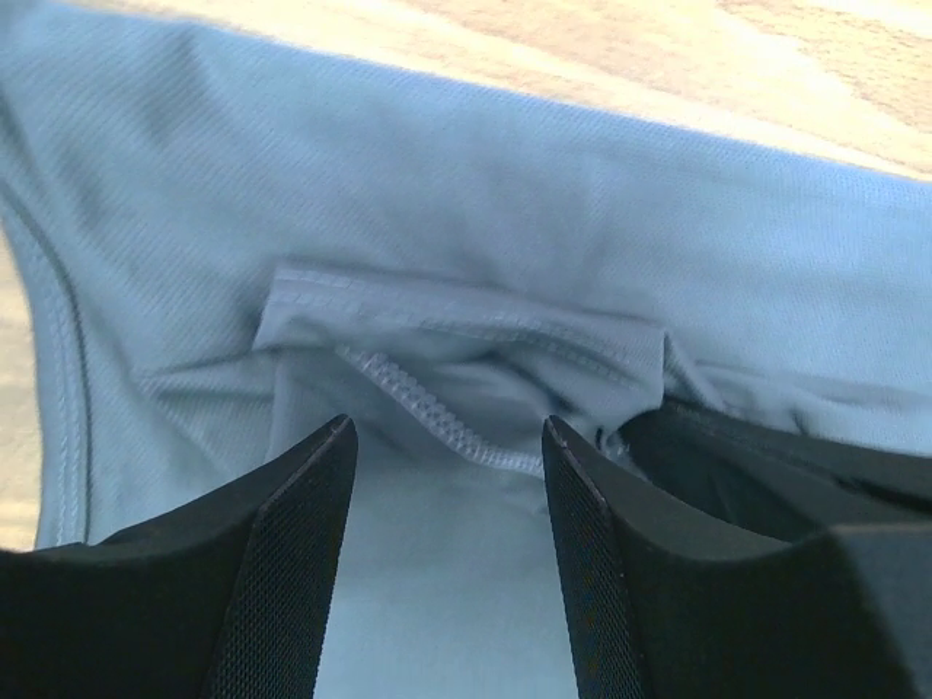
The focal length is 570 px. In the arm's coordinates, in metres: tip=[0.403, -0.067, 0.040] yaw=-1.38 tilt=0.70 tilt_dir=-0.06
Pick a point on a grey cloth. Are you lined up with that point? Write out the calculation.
Grey cloth: at (270, 239)
Going straight down, the gripper lands at: (440, 418)
Error right in the image ≈ -0.043 m
Error up in the image ≈ 0.048 m
Image right, in the arm's axes = (cos(yaw), sin(yaw)) = (cos(-1.38), sin(-1.38)) = (0.190, -0.982)
Image up, in the arm's axes = (-sin(yaw), cos(yaw)) = (0.982, 0.190)
Move = error right × image right + error up × image up = -0.043 × (0.190, -0.982) + 0.048 × (0.982, 0.190) = (0.039, 0.051) m
Target = tip + move = (0.403, -0.067) + (0.039, 0.051) = (0.442, -0.016) m
Distance to move = √(0.039² + 0.051²) = 0.064 m
Lined up (within 0.02 m)? 0.064 ≥ 0.02, so no
